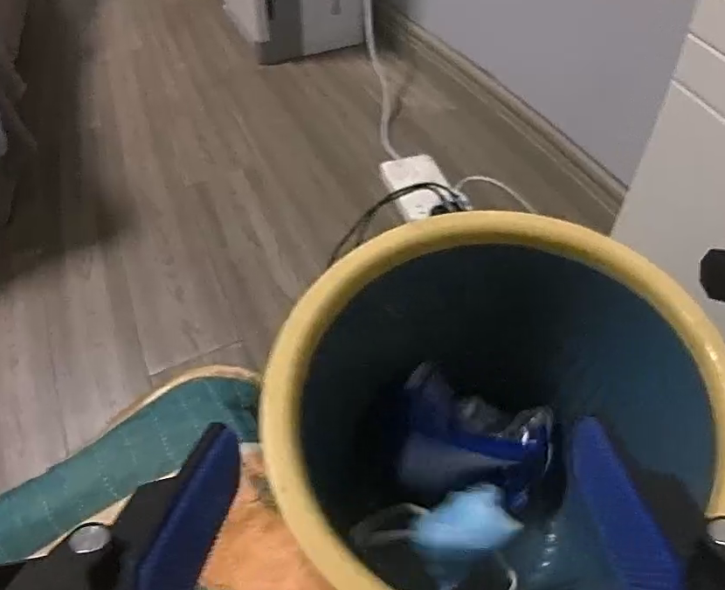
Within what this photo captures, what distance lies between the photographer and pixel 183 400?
0.279m

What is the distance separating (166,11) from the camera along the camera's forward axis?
1.255 meters

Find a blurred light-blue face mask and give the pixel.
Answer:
[468,520]

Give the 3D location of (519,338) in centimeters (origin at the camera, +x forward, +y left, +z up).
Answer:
(38.4, -11.5, -3.2)

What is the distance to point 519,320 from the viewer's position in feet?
1.217

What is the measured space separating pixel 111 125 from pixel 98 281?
0.392 m

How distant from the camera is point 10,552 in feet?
0.694

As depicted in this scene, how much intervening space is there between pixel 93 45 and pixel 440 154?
0.975 meters

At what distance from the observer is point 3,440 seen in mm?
508

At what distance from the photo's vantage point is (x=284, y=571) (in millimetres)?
222

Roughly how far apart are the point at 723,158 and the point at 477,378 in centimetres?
26.6

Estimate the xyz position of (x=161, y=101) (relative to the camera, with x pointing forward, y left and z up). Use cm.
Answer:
(93.2, 39.0, 36.3)

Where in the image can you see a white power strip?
(411, 179)

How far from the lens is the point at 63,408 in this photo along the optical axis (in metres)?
0.537

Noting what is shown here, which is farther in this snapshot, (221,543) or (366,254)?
(366,254)

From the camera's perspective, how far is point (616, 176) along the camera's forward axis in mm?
651

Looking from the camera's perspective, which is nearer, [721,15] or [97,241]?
[721,15]

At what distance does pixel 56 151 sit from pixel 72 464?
0.809 meters
